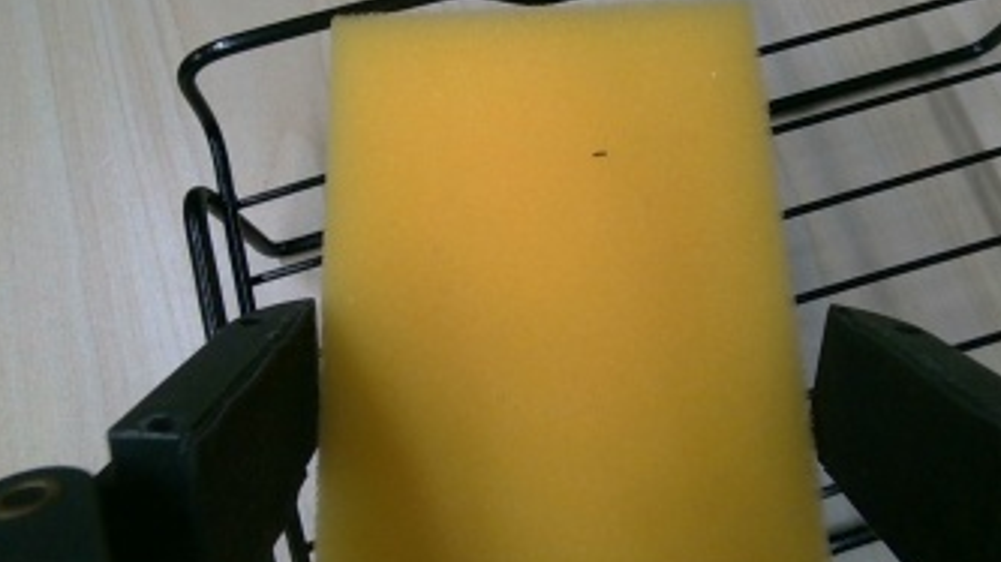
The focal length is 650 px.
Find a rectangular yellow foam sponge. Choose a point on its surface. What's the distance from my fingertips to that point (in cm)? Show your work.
Where the fingertips would meet: at (552, 338), depth: about 11.2 cm
Rectangular yellow foam sponge: at (578, 293), depth: about 9.5 cm
Forward = object depth - fingertip depth = 9.5 - 11.2 = -1.7 cm
Right of the fingertips: about 0.3 cm
Down from the fingertips: about -0.8 cm
Straight-line distance = sqrt(forward^2 + right^2 + down^2) = sqrt((-1.7)^2 + 0.3^2 + (-0.8)^2) = 1.9 cm
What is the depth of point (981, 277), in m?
0.163
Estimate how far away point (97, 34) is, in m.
0.186
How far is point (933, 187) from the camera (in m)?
0.168
